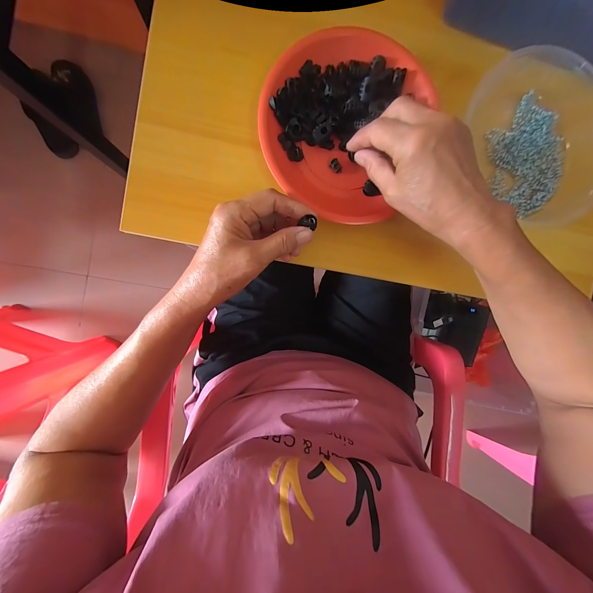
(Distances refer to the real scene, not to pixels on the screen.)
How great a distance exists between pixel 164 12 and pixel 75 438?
42.8 cm

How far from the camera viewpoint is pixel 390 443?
26.6 cm

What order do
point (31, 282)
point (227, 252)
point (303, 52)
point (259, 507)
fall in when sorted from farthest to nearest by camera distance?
point (31, 282), point (303, 52), point (227, 252), point (259, 507)

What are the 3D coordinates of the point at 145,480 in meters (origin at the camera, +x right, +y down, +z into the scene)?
(-0.188, 0.229, 0.311)

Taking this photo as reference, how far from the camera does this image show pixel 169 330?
225mm

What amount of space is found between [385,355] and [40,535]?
0.390 metres

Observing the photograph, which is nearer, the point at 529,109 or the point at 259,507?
the point at 259,507

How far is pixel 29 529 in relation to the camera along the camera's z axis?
0.156 m

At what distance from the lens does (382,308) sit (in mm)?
407

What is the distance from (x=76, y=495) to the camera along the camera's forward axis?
0.611 ft

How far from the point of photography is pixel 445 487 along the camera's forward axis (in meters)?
0.189

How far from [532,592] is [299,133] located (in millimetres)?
388

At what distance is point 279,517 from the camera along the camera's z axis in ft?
0.507

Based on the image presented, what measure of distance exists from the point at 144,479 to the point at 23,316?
75.3 cm

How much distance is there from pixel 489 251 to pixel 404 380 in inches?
10.26

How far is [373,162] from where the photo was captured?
24.2 cm

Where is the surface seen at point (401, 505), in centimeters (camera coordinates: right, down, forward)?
(7.2, 14.4, 17.1)

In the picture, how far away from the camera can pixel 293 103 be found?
0.266 m

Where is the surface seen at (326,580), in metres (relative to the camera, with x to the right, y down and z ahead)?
(0.016, 0.156, 0.136)

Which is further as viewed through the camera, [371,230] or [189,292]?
[371,230]

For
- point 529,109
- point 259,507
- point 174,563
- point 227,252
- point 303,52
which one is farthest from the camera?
point 529,109

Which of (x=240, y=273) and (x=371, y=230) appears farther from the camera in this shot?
(x=371, y=230)
